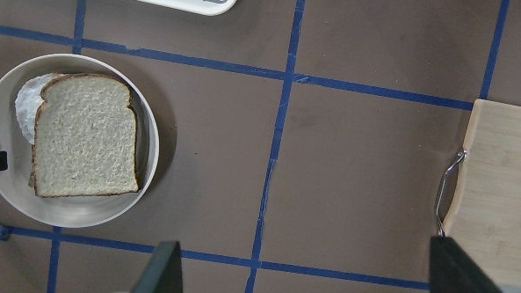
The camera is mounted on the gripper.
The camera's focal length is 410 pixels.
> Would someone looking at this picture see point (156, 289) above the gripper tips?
no
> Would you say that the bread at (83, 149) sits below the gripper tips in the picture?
no
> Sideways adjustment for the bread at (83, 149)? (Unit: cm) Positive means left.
+22.0
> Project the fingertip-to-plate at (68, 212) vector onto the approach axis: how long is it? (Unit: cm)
31.3
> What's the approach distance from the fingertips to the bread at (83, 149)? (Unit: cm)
28.6
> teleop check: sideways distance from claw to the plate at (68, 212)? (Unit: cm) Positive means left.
+25.4
